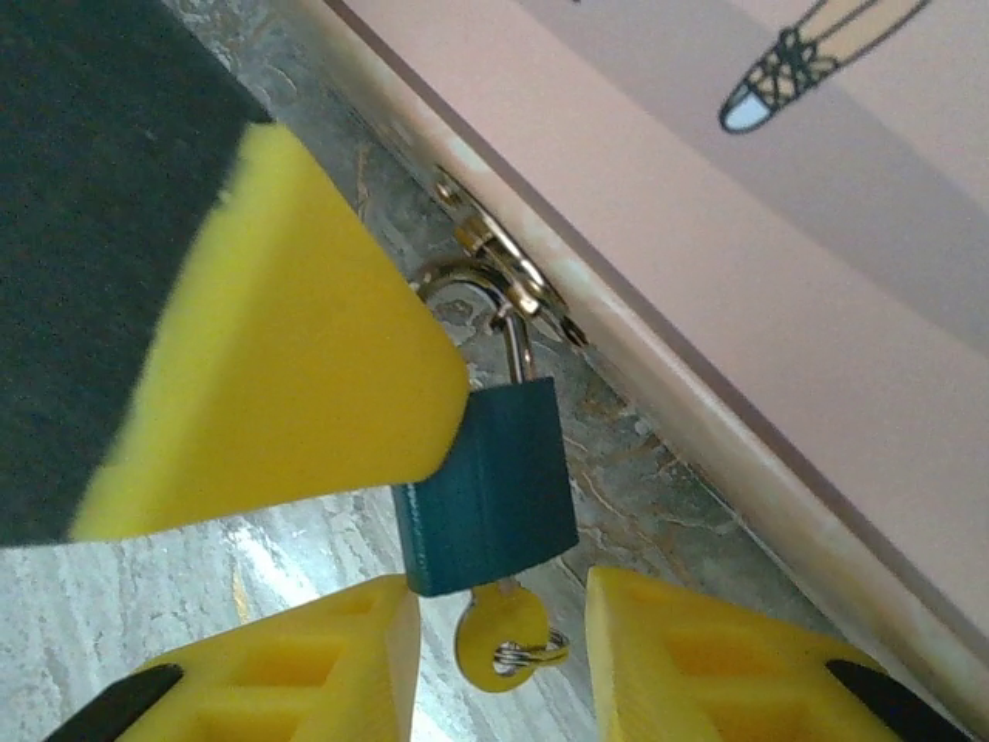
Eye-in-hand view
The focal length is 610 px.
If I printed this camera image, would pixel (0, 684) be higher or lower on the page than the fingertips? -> In the camera image, pixel (0, 684) appears lower than the fingertips.
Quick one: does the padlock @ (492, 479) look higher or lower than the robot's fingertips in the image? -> The padlock @ (492, 479) is higher in the image.
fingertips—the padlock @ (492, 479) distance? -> I'd put it at 2.1 cm.
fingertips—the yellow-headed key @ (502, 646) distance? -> I'd put it at 1.3 cm.
